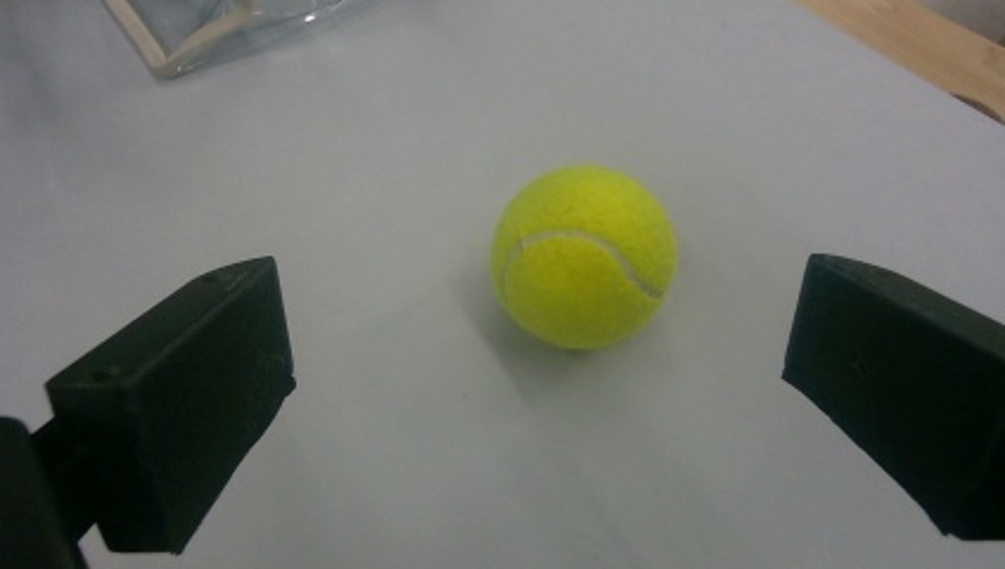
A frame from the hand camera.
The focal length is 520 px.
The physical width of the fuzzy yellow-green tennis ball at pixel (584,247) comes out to 0.06 meters.
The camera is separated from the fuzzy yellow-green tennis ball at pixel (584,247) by 0.16 meters.
